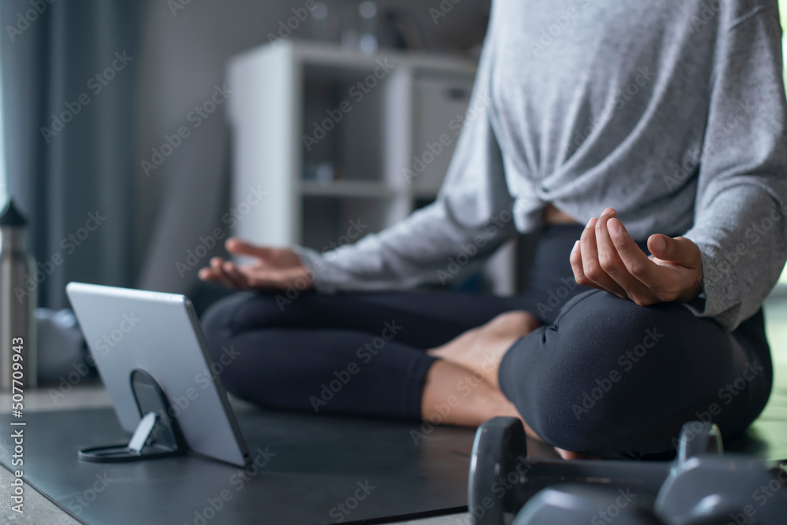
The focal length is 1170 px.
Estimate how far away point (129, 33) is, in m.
2.617
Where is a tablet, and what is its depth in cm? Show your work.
Position in the image: (161, 358)
Edge pixels: (81, 282), (246, 463)
Span in the image = √((246 - 81)² + (463 - 282)²) = 245 px
Physical span ≈ 26.9 cm
Depth = focal length × physical span / span in the image = 1170 × 26.9 / 245 = 128.5 cm
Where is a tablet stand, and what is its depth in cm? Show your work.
Position in the image: (148, 429)
Edge pixels: (122, 461), (165, 396)
Span in the image = √((165 - 122)² + (461 - 396)²) = 78 px
Physical span ≈ 8.9 cm
Depth = focal length × physical span / span in the image = 1170 × 8.9 / 78 = 133.5 cm
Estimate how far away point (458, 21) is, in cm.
325.1
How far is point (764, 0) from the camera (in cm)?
138.2
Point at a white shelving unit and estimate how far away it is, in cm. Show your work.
Position in the image: (343, 138)
Edge pixels: (232, 141), (456, 136)
Span in the image = √((456 - 232)² + (141 - 136)²) = 224 px
Physical span ≈ 53.9 cm
Depth = focal length × physical span / span in the image = 1170 × 53.9 / 224 = 281.5 cm
